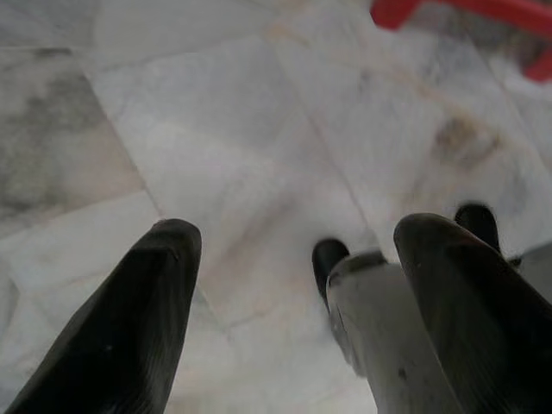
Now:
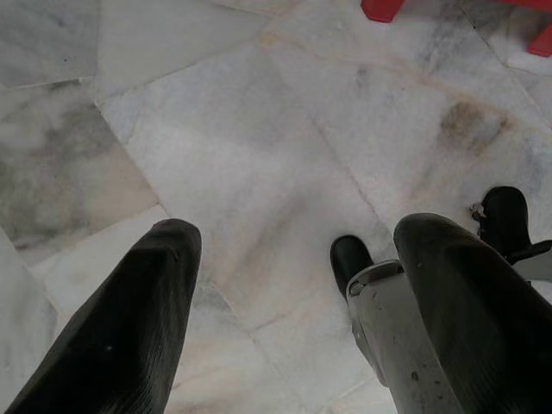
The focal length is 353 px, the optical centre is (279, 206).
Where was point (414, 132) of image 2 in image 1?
[409, 142]
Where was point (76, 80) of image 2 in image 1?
[67, 49]
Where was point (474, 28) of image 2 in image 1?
[476, 47]
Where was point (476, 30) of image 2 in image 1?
[477, 49]
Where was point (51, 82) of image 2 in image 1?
[40, 47]
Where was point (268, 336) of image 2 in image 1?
[244, 335]
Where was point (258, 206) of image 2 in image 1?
[247, 200]
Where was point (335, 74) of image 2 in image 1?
[338, 76]
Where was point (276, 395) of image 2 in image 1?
[246, 396]
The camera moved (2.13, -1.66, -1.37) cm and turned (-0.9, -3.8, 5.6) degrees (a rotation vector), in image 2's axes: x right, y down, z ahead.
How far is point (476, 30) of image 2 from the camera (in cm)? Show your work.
In image 1: (477, 49)
Lens distortion: small
Corrected for the turn = (477, 49) rotated by (0.9, 3.8, -5.6) degrees = (493, 15)
Parallax in x = 493 - 476 = 17 px
Pixels from centre = 493 - 279 = 214 px
Depth = (focal length * move right - pixels from centre * move ahead) / parallax = (353 * 2.13 - 214 * (-1.37)) / 17 = (751.89 - (-293.18)) / 17 = 1045.07 / 17 = 61.5 cm
